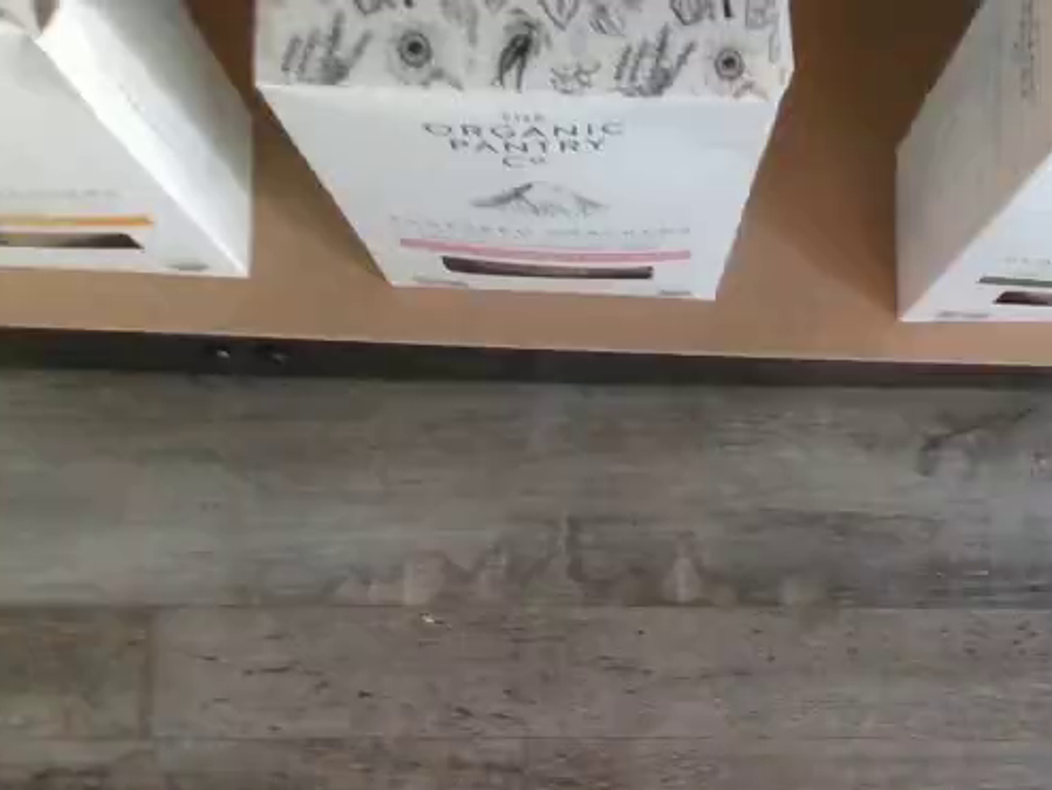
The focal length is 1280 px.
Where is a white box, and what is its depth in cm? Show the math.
Position in the image: (520, 143)
Opposite edges: (301, 149), (763, 149)
Span in pixels = 763 - 301 = 462 px
Real span ~ 11.8 cm
Distance from the camera = focal length * real span / span in pixels = 1280 * 11.8 / 462 = 32.7 cm
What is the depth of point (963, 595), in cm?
54.3
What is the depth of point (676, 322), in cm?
47.6
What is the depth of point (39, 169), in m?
0.363
